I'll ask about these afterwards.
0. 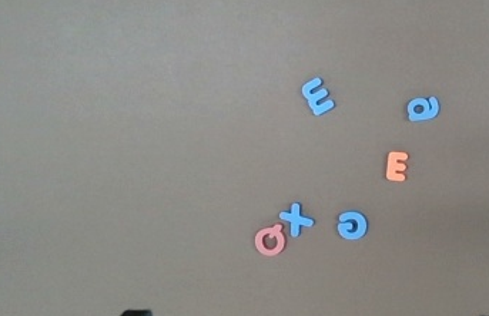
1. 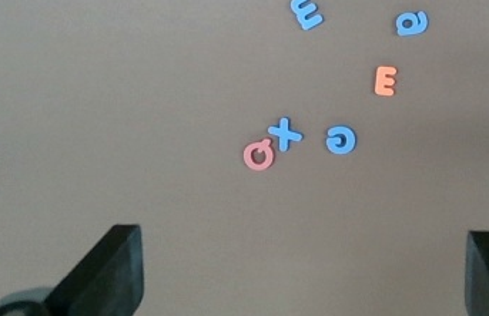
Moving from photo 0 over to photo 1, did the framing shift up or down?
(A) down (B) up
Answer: (A) down
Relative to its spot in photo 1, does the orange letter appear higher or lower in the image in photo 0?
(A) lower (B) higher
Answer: (A) lower
